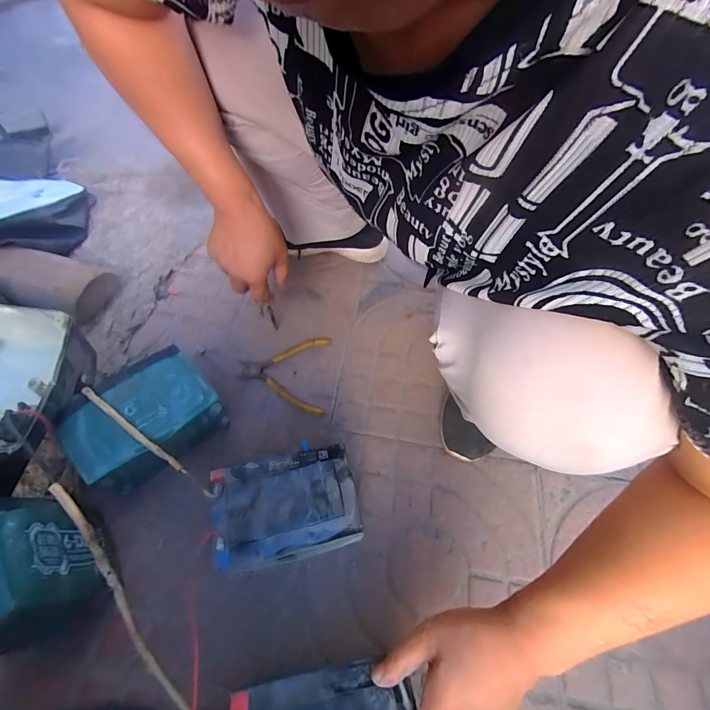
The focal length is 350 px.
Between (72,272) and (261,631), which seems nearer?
(261,631)

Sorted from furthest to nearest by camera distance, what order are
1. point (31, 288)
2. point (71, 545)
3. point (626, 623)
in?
point (31, 288), point (71, 545), point (626, 623)

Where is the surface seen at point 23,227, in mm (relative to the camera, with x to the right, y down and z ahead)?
(-543, -209, 580)

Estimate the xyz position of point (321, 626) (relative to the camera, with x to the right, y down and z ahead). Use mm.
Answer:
(-37, 304, 396)

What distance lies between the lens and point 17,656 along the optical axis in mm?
365

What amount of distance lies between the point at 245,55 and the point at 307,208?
0.759 feet

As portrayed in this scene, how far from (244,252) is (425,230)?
0.274m

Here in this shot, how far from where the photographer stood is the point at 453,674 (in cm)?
26.7

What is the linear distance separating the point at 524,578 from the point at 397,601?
158mm

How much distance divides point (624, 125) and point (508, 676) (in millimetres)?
345

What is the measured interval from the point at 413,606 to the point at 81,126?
3.801ft

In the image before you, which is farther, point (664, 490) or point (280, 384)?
point (280, 384)

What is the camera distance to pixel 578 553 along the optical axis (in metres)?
0.268

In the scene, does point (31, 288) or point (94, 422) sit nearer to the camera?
point (94, 422)

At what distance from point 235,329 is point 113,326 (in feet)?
0.626

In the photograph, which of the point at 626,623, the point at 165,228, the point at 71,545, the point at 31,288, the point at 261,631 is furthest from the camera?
the point at 165,228

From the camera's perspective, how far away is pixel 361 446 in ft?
1.666

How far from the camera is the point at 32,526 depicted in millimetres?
315

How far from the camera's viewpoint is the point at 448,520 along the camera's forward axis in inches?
17.95

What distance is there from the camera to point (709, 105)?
0.090 m

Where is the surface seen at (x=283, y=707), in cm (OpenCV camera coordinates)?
(-5.8, 28.7, 28.8)

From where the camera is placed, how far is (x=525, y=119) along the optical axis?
0.417 ft

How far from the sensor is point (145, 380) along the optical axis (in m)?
0.428
